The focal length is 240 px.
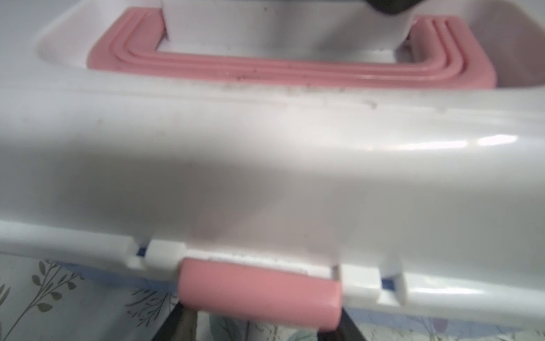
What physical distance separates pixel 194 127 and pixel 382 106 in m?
0.04

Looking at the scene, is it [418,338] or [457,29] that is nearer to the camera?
[457,29]

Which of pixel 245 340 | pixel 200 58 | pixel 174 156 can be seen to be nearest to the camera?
pixel 174 156

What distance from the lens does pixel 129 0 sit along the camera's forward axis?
9.7 cm

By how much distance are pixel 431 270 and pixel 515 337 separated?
0.12 meters

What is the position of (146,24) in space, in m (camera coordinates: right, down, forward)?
(-0.050, -0.054, 0.089)

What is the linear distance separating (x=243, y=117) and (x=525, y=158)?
6.1 cm

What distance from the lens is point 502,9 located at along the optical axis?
0.09 m

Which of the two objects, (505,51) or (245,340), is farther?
(245,340)

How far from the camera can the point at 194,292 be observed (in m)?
0.06

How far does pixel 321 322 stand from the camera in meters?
0.06

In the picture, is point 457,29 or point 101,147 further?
point 457,29

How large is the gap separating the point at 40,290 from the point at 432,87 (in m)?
0.23

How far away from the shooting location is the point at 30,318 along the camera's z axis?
132 millimetres

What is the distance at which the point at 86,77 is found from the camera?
0.197ft

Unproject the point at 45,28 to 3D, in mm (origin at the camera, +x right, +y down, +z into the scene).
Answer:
(-77, -45, 74)

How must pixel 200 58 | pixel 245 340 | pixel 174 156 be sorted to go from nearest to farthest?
pixel 174 156, pixel 200 58, pixel 245 340

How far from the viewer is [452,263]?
68mm

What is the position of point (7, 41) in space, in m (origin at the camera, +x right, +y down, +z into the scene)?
(-0.085, -0.039, 0.069)

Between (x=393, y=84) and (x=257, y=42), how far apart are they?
0.176 ft

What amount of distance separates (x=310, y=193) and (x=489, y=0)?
95 millimetres

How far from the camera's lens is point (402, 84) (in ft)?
0.23

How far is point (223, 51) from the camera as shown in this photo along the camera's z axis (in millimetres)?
96
